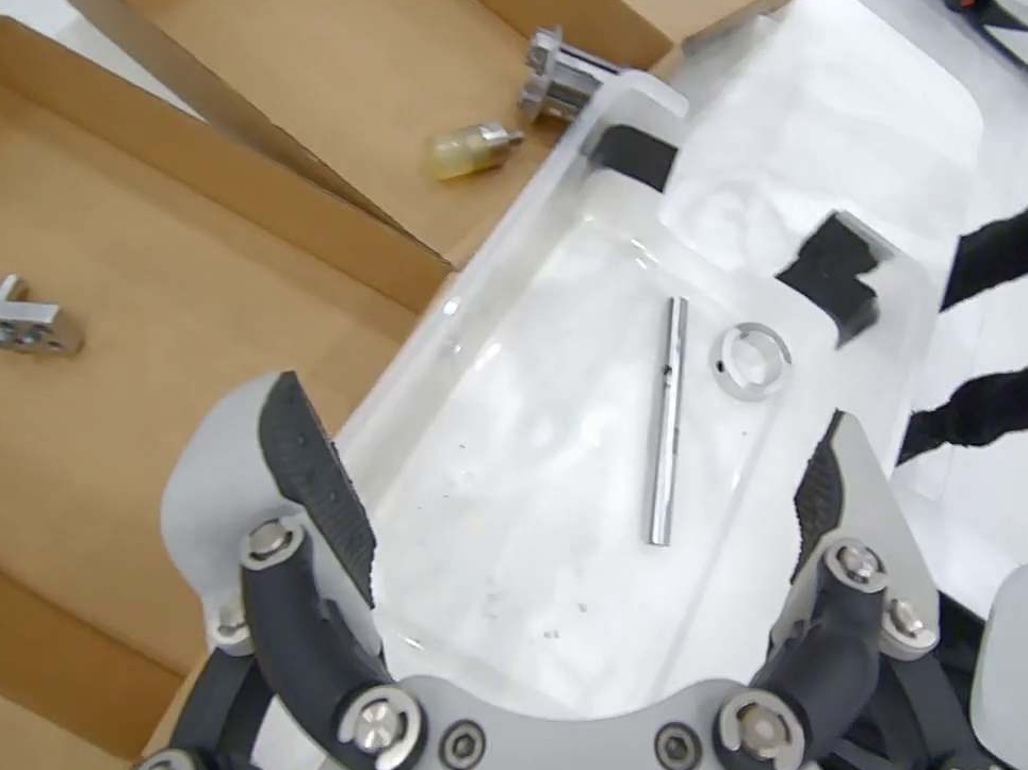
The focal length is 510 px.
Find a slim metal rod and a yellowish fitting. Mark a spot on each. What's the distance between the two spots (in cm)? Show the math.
Slim metal rod: pixel (674, 351), depth ~ 31.5 cm
Yellowish fitting: pixel (471, 148), depth ~ 29.5 cm
Difference in the image plane ~ 17.0 cm
Depth difference = 31.5 - 29.5 = 2.0 cm
Distance = sqrt(difference in the image plane**2 + depth difference**2) = sqrt(17.0**2 + 2.0**2) = 17.1 cm
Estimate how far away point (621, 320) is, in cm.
31.4
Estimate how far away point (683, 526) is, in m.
0.290
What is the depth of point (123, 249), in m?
0.250
